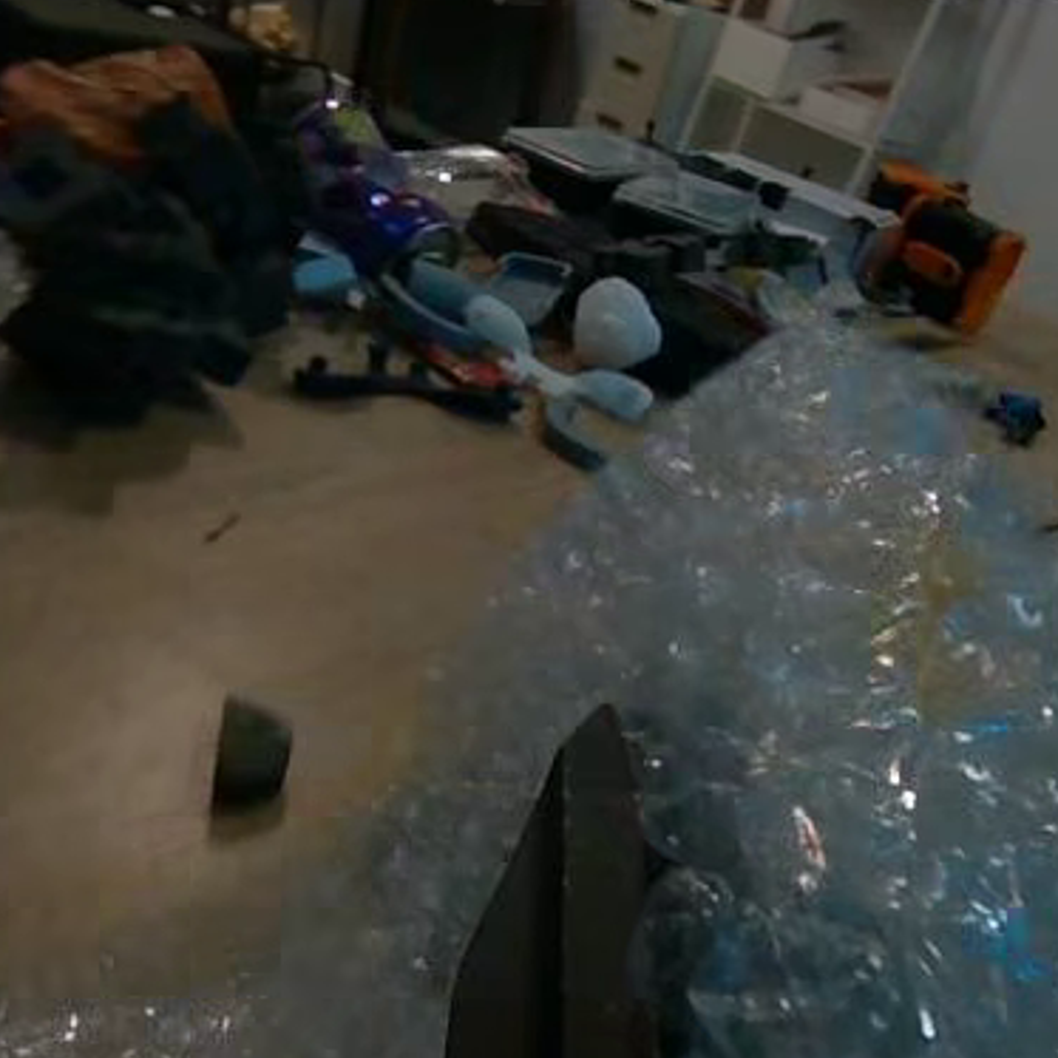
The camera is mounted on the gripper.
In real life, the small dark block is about 2.5 cm long.
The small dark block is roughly 1.8 cm across.
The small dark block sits 28.5 cm from the camera.
